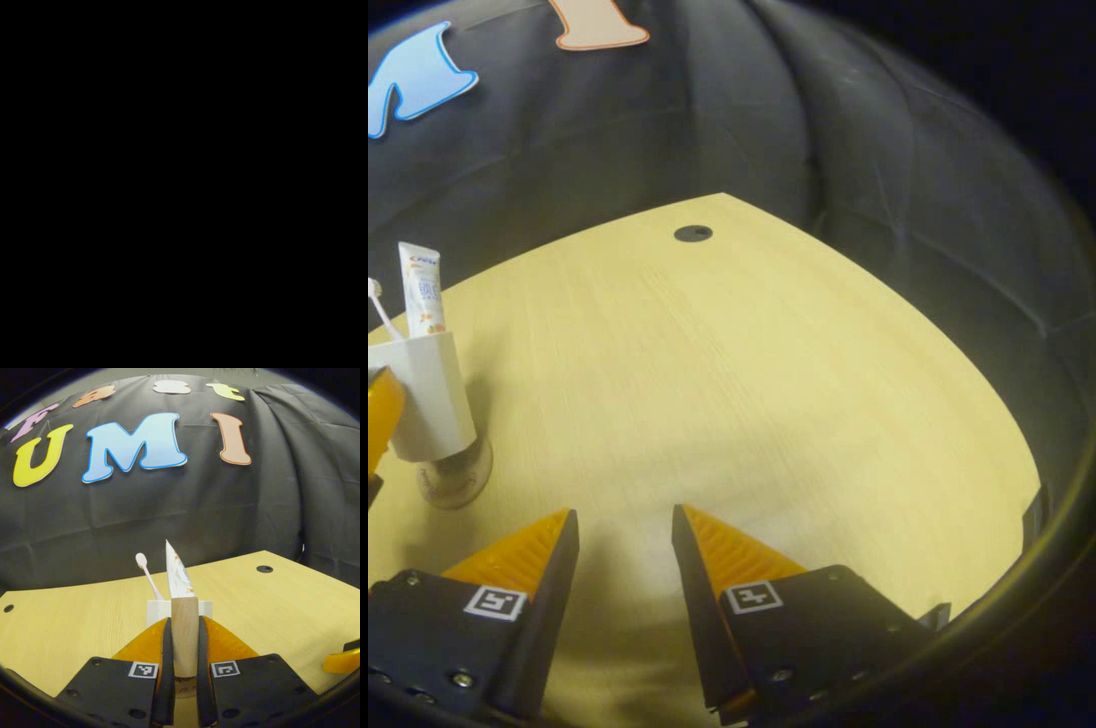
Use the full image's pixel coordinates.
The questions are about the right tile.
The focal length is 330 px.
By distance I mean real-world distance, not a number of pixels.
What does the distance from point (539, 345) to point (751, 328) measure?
17.9 centimetres

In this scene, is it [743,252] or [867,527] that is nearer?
[867,527]

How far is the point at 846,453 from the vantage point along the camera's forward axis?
7.75 inches

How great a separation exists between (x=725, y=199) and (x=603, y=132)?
24.1 cm

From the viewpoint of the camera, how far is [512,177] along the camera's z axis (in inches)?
13.74

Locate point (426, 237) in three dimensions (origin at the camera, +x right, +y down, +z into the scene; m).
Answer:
(-0.482, -0.262, 0.322)

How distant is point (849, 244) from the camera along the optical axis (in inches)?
23.73

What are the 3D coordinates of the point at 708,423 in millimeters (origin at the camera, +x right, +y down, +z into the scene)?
(-14, 42, 202)

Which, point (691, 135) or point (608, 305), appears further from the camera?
point (691, 135)

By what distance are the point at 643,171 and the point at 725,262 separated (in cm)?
31.8

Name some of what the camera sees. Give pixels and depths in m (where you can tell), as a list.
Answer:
- light wooden desktop (740, 384): 0.224 m
- tube (423, 287)
- cup (432, 394)
- toothbrush (373, 293)
- round coaster (458, 478)

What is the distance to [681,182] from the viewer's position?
1.665 ft

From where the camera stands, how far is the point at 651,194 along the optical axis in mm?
498

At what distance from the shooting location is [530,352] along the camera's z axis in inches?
9.26

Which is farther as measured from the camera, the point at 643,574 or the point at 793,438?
the point at 793,438

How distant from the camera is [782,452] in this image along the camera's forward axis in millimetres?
194

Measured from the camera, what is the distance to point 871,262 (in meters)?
0.587

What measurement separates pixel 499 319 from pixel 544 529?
0.892ft
